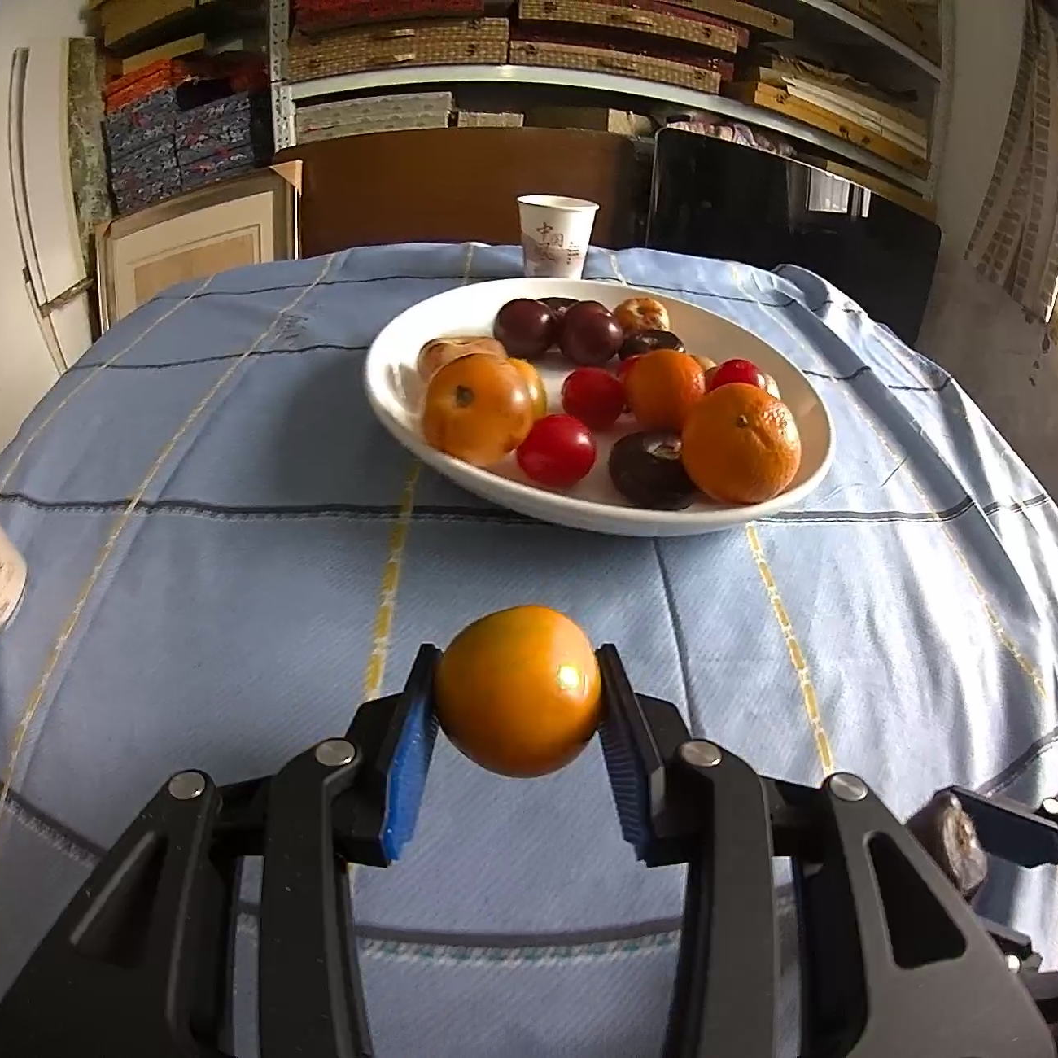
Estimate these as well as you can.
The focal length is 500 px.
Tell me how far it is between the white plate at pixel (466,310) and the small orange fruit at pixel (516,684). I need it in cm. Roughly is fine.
approx. 28 centimetres
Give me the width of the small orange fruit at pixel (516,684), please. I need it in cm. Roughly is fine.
approx. 4 centimetres
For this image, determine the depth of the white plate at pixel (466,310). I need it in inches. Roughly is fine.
approx. 12 inches
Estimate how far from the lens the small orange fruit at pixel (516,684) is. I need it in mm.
approx. 96 millimetres
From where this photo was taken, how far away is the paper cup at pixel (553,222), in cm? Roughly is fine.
approx. 37 centimetres
